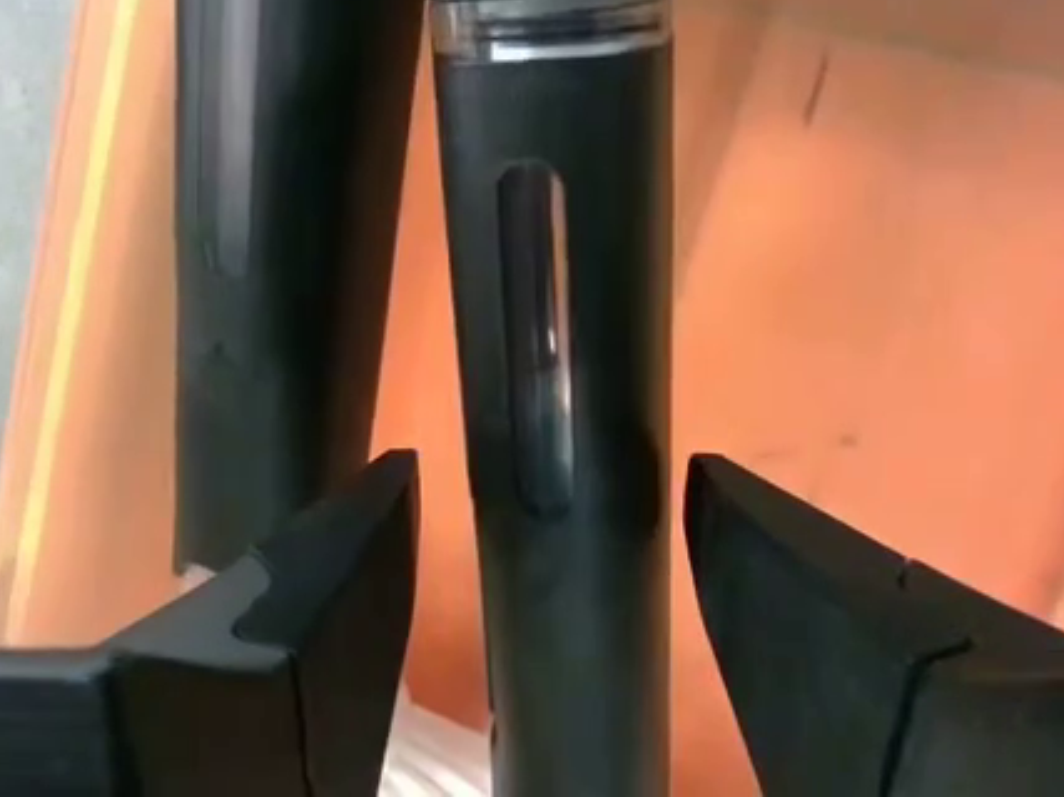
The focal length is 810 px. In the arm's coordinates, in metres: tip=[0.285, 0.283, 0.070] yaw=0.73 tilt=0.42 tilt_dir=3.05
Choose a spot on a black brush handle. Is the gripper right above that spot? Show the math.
Black brush handle: at (544, 275)
Going straight down, the gripper lands at: (568, 497)
Error right in the image ≈ 0.001 m
Error up in the image ≈ 0.028 m
Image right, in the arm's axes = (cos(yaw), sin(yaw)) = (cos(0.73), sin(0.73)) = (0.745, 0.667)
Image up, in the arm's axes = (-sin(yaw), cos(yaw)) = (-0.667, 0.745)
Move = error right × image right + error up × image up = 0.001 × (0.745, 0.667) + 0.028 × (-0.667, 0.745) = (-0.018, 0.022) m
Target = tip + move = (0.285, 0.283) + (-0.018, 0.022) = (0.267, 0.305) m
Distance to move = √((-0.018)² + 0.022²) = 0.028 m
Lined up (within 0.02 m)? 0.028 ≥ 0.02, so no
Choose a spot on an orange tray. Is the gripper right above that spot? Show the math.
Orange tray: at (938, 227)
Going straight down, the gripper lands at: (568, 497)
Error right in the image ≈ 0.057 m
Error up in the image ≈ 0.041 m
Image right, in the arm's axes = (cos(yaw), sin(yaw)) = (cos(0.73), sin(0.73)) = (0.745, 0.667)
Image up, in the arm's axes = (-sin(yaw), cos(yaw)) = (-0.667, 0.745)
Move = error right × image right + error up × image up = 0.057 × (0.745, 0.667) + 0.041 × (-0.667, 0.745) = (0.015, 0.069) m
Target = tip + move = (0.285, 0.283) + (0.015, 0.069) = (0.300, 0.352) m
Distance to move = √(0.015² + 0.069²) = 0.071 m
Lined up (within 0.02 m)? 0.071 ≥ 0.02, so no
